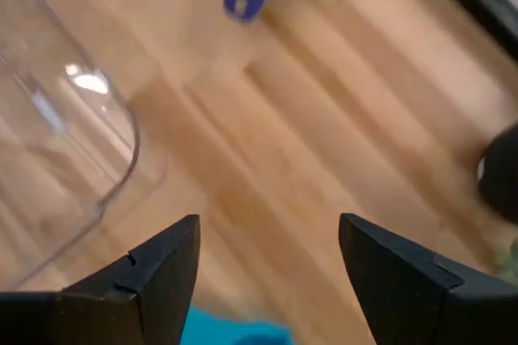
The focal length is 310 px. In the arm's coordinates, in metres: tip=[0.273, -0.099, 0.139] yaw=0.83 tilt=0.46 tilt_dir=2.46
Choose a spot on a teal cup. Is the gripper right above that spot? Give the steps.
Teal cup: at (233, 332)
Where the gripper would land: (262, 213)
Error right in the picture ≈ -0.022 m
Error up in the picture ≈ -0.084 m
Picture right, in the arm's axes = (cos(yaw), sin(yaw)) = (cos(0.83), sin(0.83)) = (0.675, 0.738)
Picture up, in the arm's axes = (-sin(yaw), cos(yaw)) = (-0.738, 0.675)
Move = error right × picture right + error up × picture up = -0.022 × (0.675, 0.738) + (-0.084) × (-0.738, 0.675) = (0.047, -0.073) m
Target = tip + move = (0.273, -0.099) + (0.047, -0.073) = (0.320, -0.172) m
Length of the move = √(0.047² + (-0.073)²) = 0.087 m
Lined up (within 0.02 m)? 0.087 ≥ 0.02, so no
